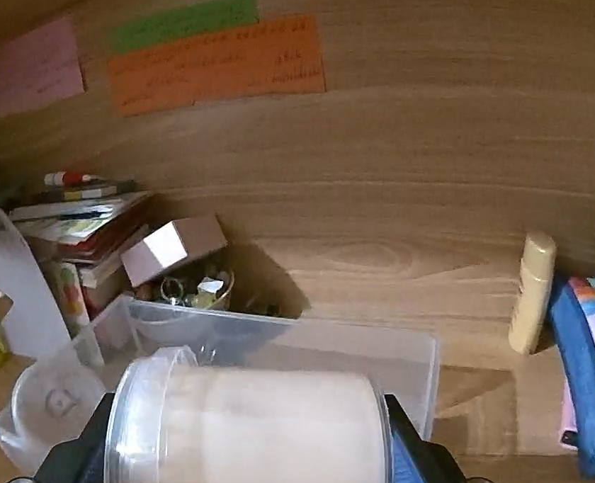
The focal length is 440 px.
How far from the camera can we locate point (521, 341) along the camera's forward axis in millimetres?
336

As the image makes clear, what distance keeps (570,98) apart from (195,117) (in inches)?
12.73

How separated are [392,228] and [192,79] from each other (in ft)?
0.721

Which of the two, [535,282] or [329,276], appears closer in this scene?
[535,282]

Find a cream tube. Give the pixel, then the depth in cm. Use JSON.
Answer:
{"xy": [534, 291], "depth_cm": 30.8}

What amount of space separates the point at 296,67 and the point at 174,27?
0.378 ft

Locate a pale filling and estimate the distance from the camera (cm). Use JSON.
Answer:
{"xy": [254, 461], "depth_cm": 9.1}

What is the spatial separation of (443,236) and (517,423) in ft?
0.551

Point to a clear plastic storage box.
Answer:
(421, 372)

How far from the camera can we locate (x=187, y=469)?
87 millimetres

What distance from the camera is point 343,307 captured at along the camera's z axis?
42.6cm

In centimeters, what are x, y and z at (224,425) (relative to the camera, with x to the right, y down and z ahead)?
(-1.7, 4.3, 9.6)

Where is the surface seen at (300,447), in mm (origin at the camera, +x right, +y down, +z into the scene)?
(2, 48, 95)

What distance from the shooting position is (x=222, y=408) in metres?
0.099

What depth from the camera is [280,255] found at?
0.421 metres

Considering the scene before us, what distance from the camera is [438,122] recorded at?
330mm

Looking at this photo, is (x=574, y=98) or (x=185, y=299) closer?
(x=574, y=98)

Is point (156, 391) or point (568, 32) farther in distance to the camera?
point (568, 32)

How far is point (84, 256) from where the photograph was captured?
0.345m

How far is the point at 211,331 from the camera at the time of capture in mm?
328
